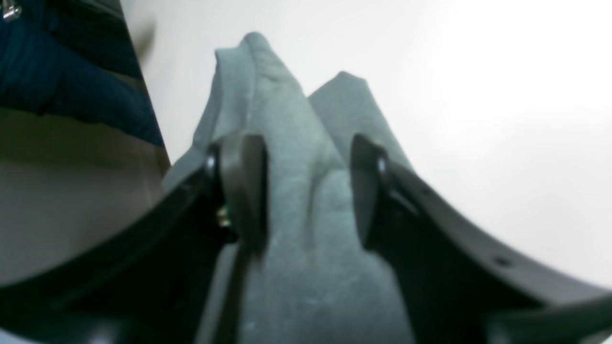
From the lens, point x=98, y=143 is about 1461 millimetres away.
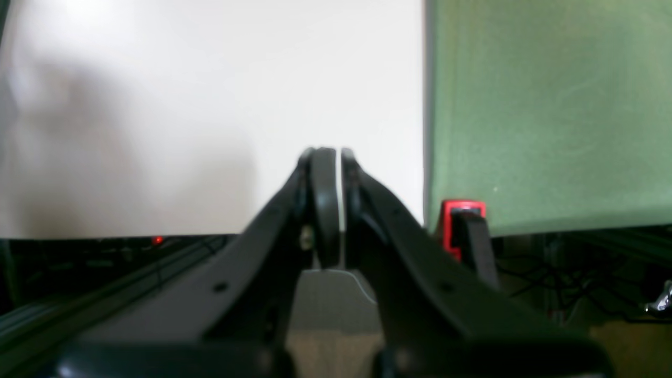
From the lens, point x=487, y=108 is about 212 millimetres away.
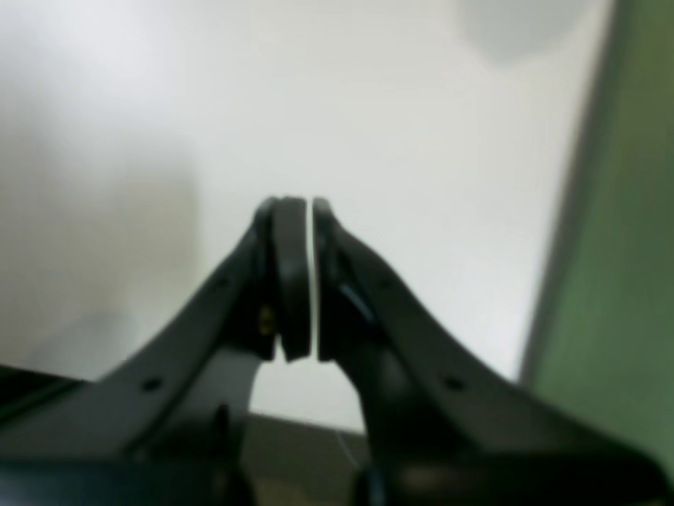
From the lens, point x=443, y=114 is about 219 millimetres away.
